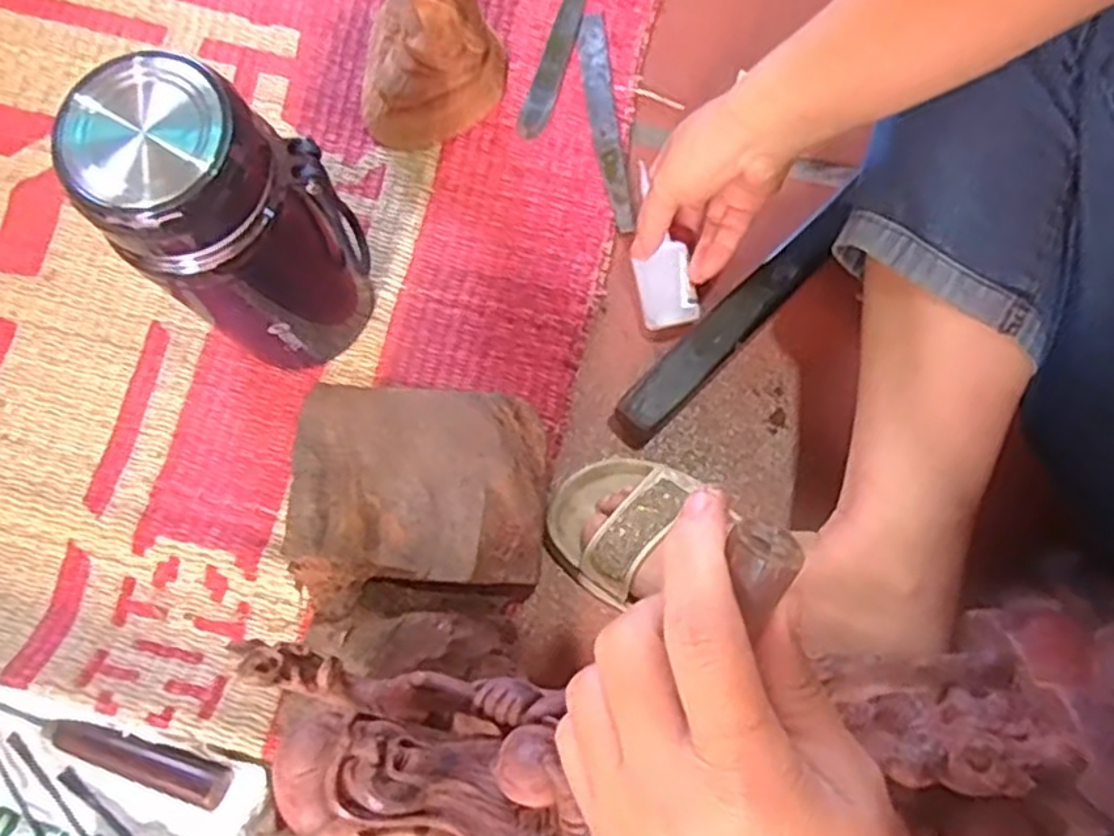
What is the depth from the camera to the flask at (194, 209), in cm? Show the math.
Edge pixels: (68, 92), (372, 314)
Physical size across the line of sight ≈ 20.8 cm
Size in the image = √((372 - 68)² + (314 - 92)²) = 376 px
Focal length ≈ 820 px
Depth = focal length × physical size / size in the image = 820 × 20.8 / 376 = 45.4 cm
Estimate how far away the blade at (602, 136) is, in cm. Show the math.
Edge pixels: (586, 14), (624, 233)
Physical size across the line of sight ≈ 15.8 cm
Size in the image = √((624 - 586)² + (233 - 14)²) = 222 px
Depth = focal length × physical size / size in the image = 820 × 15.8 / 222 = 58.4 cm
